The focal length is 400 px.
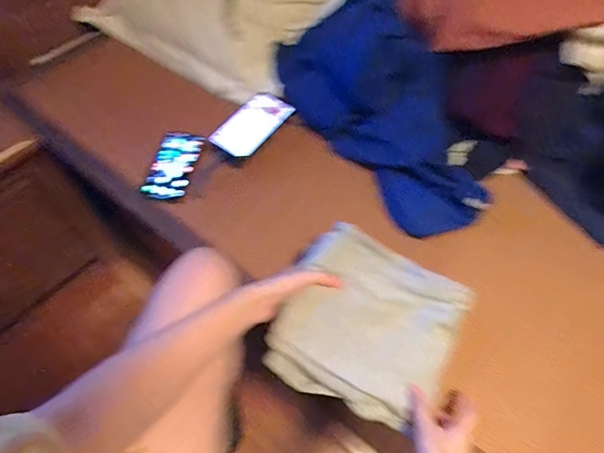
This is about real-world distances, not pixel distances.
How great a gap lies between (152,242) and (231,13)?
60.6 centimetres

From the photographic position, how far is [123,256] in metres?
1.076

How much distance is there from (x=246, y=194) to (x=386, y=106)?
0.314m

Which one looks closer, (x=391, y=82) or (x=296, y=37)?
(x=391, y=82)

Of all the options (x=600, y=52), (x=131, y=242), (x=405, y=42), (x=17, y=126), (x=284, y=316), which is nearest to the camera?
(x=284, y=316)

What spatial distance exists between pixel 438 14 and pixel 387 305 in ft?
1.727

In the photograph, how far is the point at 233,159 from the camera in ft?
2.396

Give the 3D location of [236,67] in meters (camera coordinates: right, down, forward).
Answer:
(-0.140, -0.341, 0.857)

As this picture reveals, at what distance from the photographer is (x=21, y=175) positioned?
731 millimetres

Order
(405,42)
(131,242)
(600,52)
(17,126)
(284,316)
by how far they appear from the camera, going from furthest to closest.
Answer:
(131,242), (17,126), (405,42), (600,52), (284,316)

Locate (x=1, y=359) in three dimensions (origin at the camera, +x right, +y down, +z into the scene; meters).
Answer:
(-0.688, 0.305, 0.915)

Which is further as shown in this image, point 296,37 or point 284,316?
point 296,37

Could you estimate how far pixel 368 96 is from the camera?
77.9cm

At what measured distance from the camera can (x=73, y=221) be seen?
0.902m

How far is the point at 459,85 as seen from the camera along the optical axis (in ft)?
2.510

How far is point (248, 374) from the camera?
2.873 ft

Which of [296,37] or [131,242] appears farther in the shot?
[131,242]

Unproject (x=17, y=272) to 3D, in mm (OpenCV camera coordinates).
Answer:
(-617, 99, 866)

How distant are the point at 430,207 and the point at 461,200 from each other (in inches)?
2.06

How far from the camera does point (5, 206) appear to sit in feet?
2.478

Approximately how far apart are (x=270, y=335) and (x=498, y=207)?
1.770 feet

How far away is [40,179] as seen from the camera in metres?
0.766

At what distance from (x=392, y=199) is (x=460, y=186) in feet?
0.385
